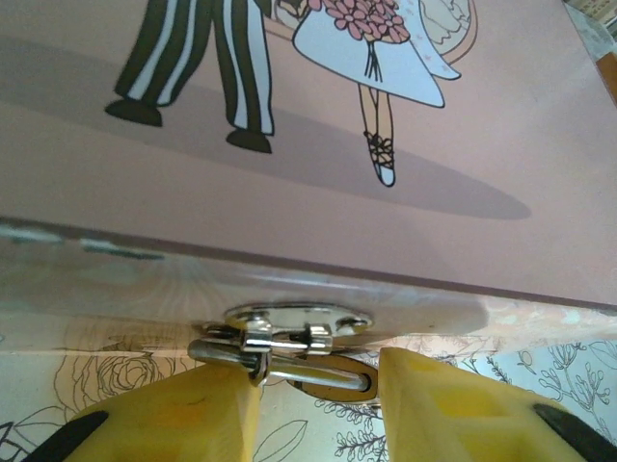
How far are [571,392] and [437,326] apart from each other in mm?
168

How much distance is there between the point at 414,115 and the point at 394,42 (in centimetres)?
2.0

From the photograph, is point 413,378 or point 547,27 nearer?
point 413,378

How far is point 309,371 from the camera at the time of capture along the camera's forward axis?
0.082 meters

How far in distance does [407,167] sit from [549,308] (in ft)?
0.120

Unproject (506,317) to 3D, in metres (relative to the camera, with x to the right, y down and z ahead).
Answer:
(0.035, 0.015, 0.067)

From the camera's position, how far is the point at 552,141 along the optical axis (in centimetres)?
9.6

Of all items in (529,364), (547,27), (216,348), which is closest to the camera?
(216,348)

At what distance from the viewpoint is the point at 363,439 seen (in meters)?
0.130

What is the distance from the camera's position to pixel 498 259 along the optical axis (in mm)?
66

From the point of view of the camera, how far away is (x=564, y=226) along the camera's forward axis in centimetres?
8.1

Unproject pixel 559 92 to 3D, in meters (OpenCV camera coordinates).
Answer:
(0.074, -0.042, 0.111)

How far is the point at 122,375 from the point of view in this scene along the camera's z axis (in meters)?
0.106

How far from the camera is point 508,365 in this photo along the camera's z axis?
0.576 ft

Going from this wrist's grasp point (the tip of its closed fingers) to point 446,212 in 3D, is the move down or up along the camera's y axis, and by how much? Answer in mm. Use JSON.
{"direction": "up", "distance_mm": 38}

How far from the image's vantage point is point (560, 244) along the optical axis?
77 mm

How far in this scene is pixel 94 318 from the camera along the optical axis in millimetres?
60

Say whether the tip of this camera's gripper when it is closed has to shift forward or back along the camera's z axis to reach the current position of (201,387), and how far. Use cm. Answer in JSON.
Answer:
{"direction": "back", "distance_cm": 2.1}

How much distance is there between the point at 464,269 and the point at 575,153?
6.5cm

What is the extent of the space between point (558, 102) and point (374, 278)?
0.312 ft

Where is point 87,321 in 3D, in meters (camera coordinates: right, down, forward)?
(-0.038, 0.015, 0.064)

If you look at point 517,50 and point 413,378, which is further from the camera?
point 517,50

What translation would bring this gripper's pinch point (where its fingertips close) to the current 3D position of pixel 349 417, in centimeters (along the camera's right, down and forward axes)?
(1.1, 3.1, 3.7)

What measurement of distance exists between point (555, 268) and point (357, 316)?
0.045m

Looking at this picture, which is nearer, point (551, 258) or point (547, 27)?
point (551, 258)

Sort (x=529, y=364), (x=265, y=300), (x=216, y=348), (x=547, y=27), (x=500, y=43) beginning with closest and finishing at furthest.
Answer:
(x=265, y=300)
(x=216, y=348)
(x=500, y=43)
(x=547, y=27)
(x=529, y=364)

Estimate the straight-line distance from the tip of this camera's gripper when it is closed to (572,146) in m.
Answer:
0.089
